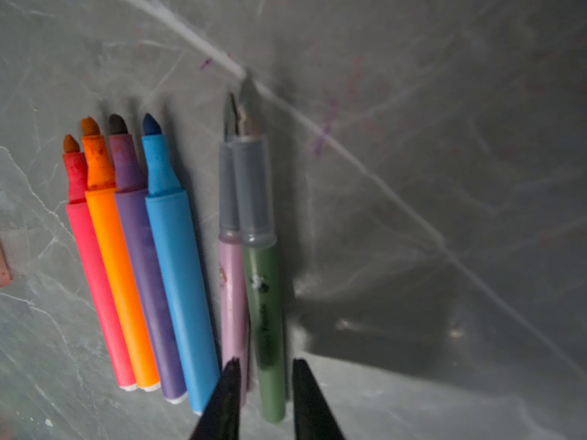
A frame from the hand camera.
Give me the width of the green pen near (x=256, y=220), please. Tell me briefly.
In reality, the green pen near (x=256, y=220) is 1.1 cm wide.
